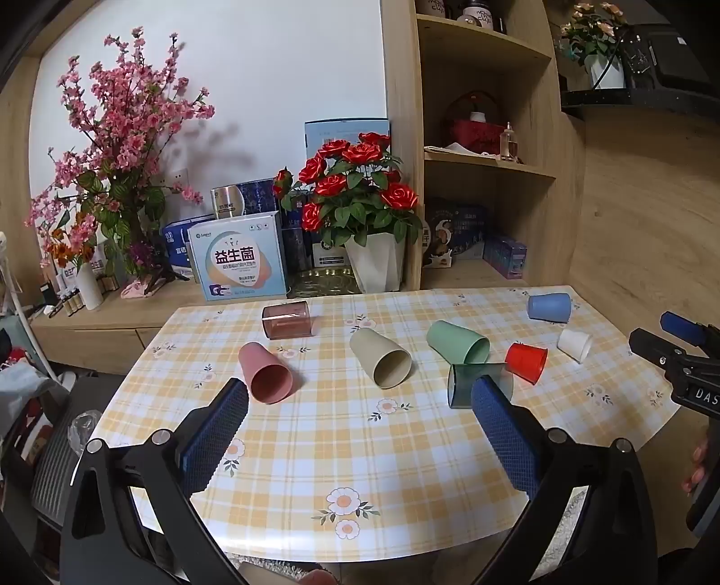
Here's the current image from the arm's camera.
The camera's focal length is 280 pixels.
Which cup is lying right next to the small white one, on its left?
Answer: The red cup is lying just to the left of the small white cup.
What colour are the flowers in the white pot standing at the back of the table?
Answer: The flowers in that pot are red.
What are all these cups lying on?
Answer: A table with a checked, floral tablecloth
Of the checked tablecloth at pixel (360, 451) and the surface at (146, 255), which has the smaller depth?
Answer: The checked tablecloth at pixel (360, 451) is nearer.
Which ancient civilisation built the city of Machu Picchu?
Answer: The Inca
